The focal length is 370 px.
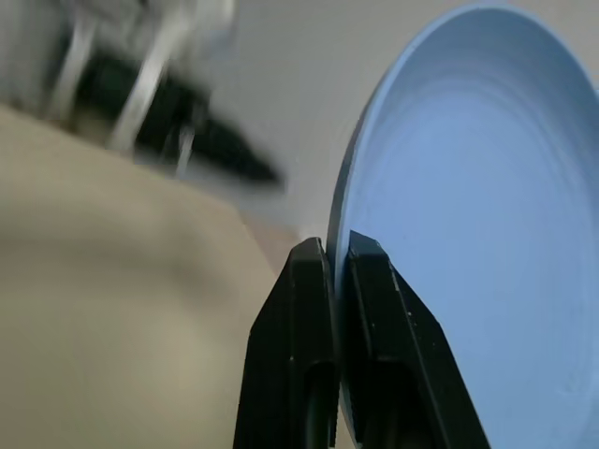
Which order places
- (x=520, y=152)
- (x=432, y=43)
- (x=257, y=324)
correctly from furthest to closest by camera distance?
(x=520, y=152)
(x=432, y=43)
(x=257, y=324)

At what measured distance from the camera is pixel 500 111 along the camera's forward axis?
0.154 meters

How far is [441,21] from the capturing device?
0.355 feet

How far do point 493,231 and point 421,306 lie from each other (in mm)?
98

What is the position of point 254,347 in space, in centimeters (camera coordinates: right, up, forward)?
(-0.7, -2.1, 6.4)

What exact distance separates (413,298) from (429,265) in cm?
6.3

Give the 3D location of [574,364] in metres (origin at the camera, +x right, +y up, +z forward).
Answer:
(0.125, -0.063, 0.163)

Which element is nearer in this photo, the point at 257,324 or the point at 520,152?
the point at 257,324

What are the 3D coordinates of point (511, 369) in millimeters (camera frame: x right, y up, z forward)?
(87, -58, 146)

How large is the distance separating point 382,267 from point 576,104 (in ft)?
0.521

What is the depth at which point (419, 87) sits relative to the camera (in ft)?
0.404

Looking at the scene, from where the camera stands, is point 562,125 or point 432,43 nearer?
point 432,43

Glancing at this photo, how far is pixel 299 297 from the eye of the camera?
68 mm

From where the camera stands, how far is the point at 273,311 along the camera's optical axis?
0.067 metres

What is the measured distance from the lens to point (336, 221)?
84 millimetres

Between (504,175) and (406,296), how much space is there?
114mm

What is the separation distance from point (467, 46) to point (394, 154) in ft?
0.159

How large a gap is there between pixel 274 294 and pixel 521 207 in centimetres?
13.5

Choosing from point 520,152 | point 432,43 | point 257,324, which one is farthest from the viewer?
point 520,152

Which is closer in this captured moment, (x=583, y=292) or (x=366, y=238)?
(x=366, y=238)

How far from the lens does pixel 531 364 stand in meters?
0.152

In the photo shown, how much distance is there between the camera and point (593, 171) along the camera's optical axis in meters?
0.178

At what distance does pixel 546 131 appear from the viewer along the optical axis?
168 mm
